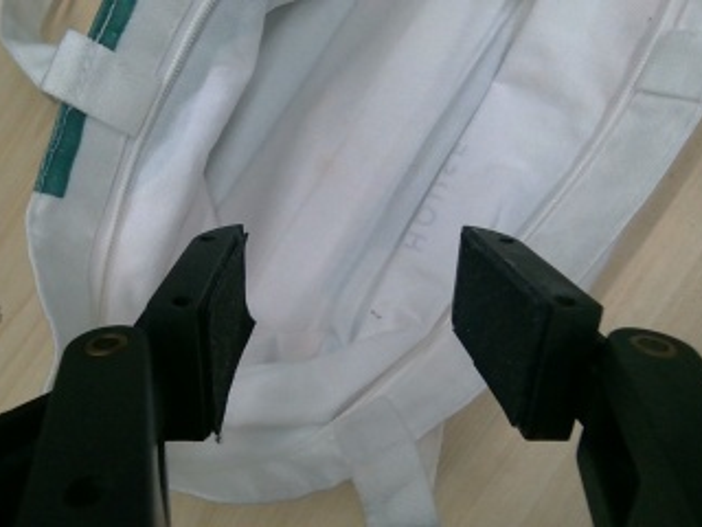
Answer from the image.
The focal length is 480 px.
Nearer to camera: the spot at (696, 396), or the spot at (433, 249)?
spot at (696, 396)
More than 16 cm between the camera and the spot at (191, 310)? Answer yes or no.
No.
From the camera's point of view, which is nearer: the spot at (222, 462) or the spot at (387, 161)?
spot at (222, 462)
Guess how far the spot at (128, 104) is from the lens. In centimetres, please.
17.0
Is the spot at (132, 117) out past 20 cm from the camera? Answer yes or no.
No.
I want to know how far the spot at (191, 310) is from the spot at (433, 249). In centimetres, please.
13.6
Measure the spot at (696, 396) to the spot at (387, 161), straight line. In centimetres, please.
18.1
